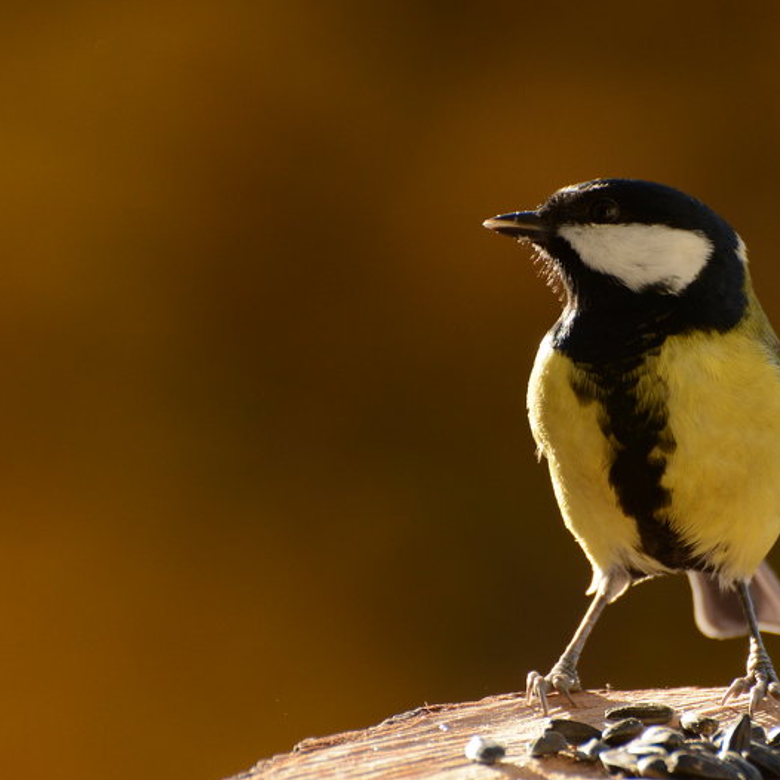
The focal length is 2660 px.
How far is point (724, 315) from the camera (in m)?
0.41
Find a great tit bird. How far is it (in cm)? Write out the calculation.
Pixel: (662, 414)
Opposite edges: (616, 180), (727, 699)
Size in the image = sqrt((727 - 616)^2 + (699 - 180)^2) = 531 px
True size ≈ 8.2 cm
Distance = focal length * true size / size in the image = 2660 * 8.2 / 531 = 41.1 cm
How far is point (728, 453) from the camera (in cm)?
40.8
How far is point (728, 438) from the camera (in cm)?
40.8
